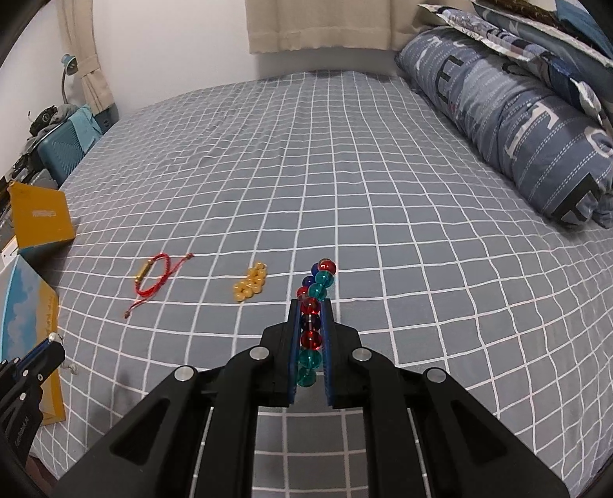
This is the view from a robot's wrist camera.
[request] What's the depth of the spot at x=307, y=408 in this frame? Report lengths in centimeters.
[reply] About 17.2 cm.
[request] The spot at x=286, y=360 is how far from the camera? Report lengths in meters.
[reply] About 0.072 m.
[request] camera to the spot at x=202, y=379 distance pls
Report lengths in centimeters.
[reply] About 6.3 cm.
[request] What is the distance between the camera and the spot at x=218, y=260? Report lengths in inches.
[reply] About 11.4 in.
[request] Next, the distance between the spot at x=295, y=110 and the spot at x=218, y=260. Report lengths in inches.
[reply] About 22.3 in.
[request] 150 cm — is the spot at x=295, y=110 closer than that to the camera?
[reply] Yes.
